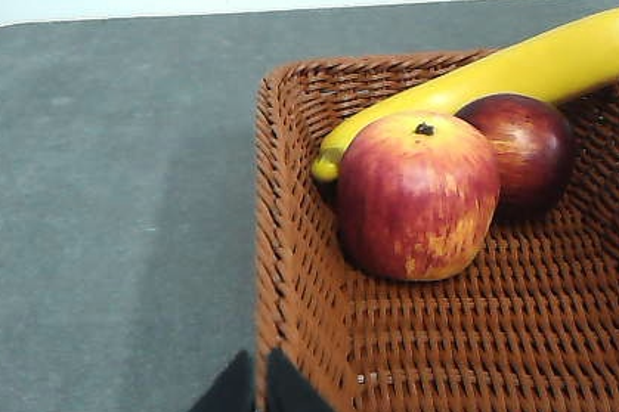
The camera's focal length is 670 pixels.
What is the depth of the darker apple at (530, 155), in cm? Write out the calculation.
Real span ~ 5.4 cm
Opposite edges: (501, 94), (550, 197)
Apparent span = sqrt((550 - 501)**2 + (197 - 94)**2) = 114 px
Distance = focal length * real span / apparent span = 670 * 5.4 / 114 = 31.7 cm
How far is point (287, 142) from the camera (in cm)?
32.2
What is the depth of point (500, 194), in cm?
29.4
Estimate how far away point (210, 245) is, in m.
0.351
